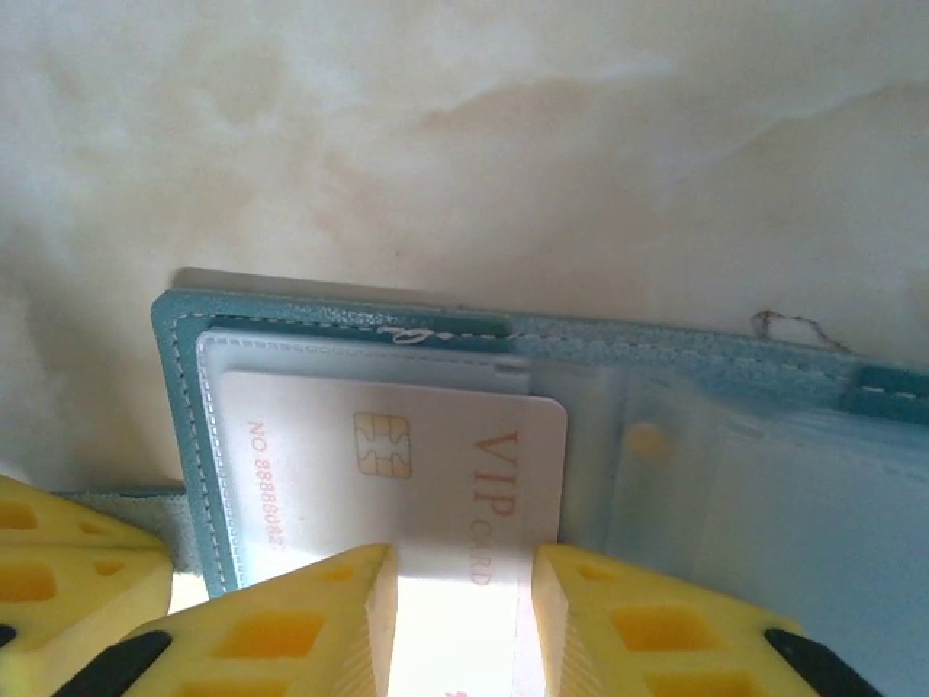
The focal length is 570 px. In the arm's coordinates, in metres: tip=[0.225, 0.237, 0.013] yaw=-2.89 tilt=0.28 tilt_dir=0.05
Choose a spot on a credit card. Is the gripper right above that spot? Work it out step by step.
Credit card: at (434, 449)
Spot straight below the gripper: (471, 563)
Offset right in the image: about -0.006 m
Offset up in the image: about 0.021 m
Image right, in the arm's axes = (cos(yaw), sin(yaw)) = (cos(-2.89), sin(-2.89)) = (-0.969, -0.249)
Image up, in the arm's axes = (-sin(yaw), cos(yaw)) = (0.249, -0.969)
Move = offset right * image right + offset up * image up = -0.006 * (-0.969, -0.249) + 0.021 * (0.249, -0.969) = (0.011, -0.019) m
Target = tip + move = (0.225, 0.237) + (0.011, -0.019) = (0.236, 0.218) m
Distance to move = sqrt(0.011^2 + (-0.019)^2) = 0.022 m
Lined up (within 0.02 m)? 0.022 >= 0.02, so no
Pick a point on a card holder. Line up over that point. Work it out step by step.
Card holder: at (652, 350)
Spot straight below the gripper: (471, 563)
Offset right in the image: about 0.025 m
Offset up in the image: about 0.039 m
Image right, in the arm's axes = (cos(yaw), sin(yaw)) = (cos(-2.89), sin(-2.89)) = (-0.969, -0.249)
Image up, in the arm's axes = (-sin(yaw), cos(yaw)) = (0.249, -0.969)
Move = offset right * image right + offset up * image up = 0.025 * (-0.969, -0.249) + 0.039 * (0.249, -0.969) = (-0.015, -0.044) m
Target = tip + move = (0.225, 0.237) + (-0.015, -0.044) = (0.210, 0.193) m
Distance to move = sqrt((-0.015)^2 + (-0.044)^2) = 0.046 m
Lined up before the move (within 0.02 m)? 0.046 >= 0.02, so no
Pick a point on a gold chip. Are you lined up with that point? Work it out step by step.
Gold chip: at (382, 445)
Spot straight below the gripper: (471, 563)
Offset right in the image: about -0.014 m
Offset up in the image: about 0.021 m
Image right, in the arm's axes = (cos(yaw), sin(yaw)) = (cos(-2.89), sin(-2.89)) = (-0.969, -0.249)
Image up, in the arm's axes = (-sin(yaw), cos(yaw)) = (0.249, -0.969)
Move = offset right * image right + offset up * image up = -0.014 * (-0.969, -0.249) + 0.021 * (0.249, -0.969) = (0.019, -0.017) m
Target = tip + move = (0.225, 0.237) + (0.019, -0.017) = (0.244, 0.220) m
Distance to move = sqrt(0.019^2 + (-0.017)^2) = 0.025 m
Lined up (within 0.02 m)? 0.025 >= 0.02, so no
